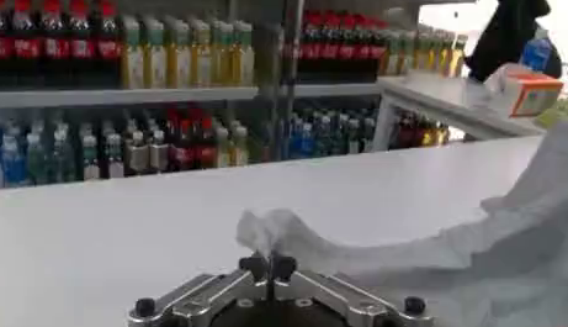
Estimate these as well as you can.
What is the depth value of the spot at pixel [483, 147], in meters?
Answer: 0.797 meters
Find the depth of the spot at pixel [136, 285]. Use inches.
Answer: 13.1 inches
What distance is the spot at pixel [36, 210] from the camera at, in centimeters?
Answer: 41.5 centimeters
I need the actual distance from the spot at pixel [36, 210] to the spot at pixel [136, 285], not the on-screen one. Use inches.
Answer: 6.8 inches
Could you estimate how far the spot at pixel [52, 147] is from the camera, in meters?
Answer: 1.134 meters
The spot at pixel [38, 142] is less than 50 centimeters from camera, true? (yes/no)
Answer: No
